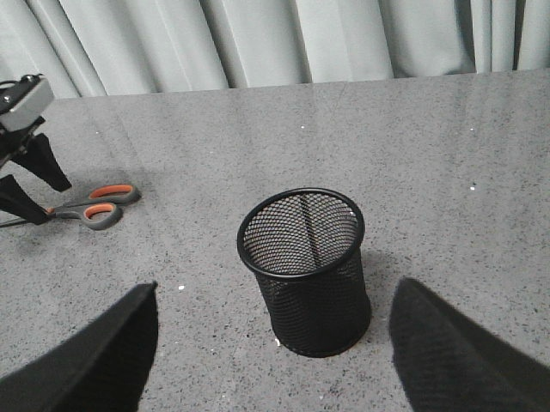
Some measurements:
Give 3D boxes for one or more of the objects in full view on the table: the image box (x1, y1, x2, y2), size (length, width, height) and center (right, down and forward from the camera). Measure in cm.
- black mesh pen holder: [237, 188, 371, 357], [8.5, 8.5, 9.2], [2.7, 5.2, 32.1] cm

